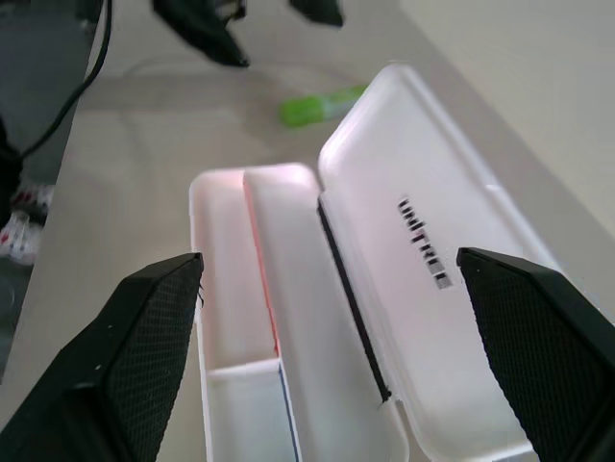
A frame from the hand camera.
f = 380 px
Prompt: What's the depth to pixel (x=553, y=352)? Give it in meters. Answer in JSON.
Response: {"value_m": 0.066}

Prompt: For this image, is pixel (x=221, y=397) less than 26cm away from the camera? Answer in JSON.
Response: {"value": true}

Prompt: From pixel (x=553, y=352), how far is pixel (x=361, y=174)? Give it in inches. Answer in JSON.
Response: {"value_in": 7.4}

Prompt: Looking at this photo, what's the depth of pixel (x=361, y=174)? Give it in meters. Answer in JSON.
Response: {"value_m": 0.245}

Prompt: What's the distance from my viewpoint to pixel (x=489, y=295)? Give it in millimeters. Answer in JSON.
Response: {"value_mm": 89}

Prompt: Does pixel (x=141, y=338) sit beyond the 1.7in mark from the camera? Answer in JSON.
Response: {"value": true}

